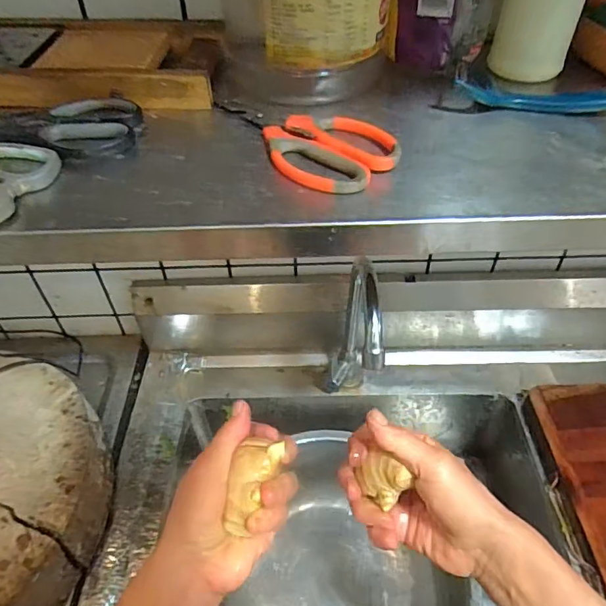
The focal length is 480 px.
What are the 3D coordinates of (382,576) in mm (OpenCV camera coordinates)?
(120, 412, 721)

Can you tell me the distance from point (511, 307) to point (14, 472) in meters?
0.72

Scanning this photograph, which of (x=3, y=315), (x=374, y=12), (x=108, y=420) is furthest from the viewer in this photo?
(x=3, y=315)

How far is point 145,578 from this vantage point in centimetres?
29.3

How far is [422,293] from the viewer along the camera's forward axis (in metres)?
0.73

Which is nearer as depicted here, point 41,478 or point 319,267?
point 41,478

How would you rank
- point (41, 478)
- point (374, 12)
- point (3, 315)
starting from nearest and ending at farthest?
point (374, 12) < point (41, 478) < point (3, 315)

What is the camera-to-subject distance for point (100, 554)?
0.58 m

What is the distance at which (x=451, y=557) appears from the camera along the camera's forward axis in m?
0.32

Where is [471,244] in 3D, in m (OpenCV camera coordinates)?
(0.250, -0.087, 0.708)

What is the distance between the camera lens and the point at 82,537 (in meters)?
0.54

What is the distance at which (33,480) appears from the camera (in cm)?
55.6

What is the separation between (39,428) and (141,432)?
0.14m

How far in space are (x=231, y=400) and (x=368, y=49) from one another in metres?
0.53

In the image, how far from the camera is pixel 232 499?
1.047ft

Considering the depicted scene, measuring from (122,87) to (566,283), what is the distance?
668 millimetres

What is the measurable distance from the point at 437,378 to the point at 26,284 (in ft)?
2.21

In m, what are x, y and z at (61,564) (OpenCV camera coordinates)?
(-0.263, 0.285, 0.521)

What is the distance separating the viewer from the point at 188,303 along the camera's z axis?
0.71m

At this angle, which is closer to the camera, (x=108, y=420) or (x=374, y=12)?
(x=374, y=12)

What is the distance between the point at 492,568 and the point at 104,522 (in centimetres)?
47.3

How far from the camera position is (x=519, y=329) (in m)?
0.77

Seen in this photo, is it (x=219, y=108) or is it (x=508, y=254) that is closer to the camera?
(x=219, y=108)
